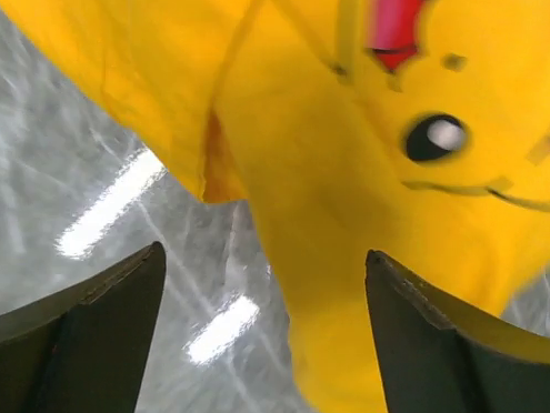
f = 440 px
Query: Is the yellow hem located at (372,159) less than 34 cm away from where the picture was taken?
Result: yes
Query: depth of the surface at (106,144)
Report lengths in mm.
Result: The surface at (106,144) sits about 262 mm away.
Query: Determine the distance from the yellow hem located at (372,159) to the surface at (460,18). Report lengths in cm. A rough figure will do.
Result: ~7 cm
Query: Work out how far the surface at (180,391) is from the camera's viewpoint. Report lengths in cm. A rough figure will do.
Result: Estimated at 29 cm.
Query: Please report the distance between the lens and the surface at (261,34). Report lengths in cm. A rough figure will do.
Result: Its depth is about 14 cm.
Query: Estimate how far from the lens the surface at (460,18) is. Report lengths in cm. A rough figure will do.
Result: Estimated at 18 cm.
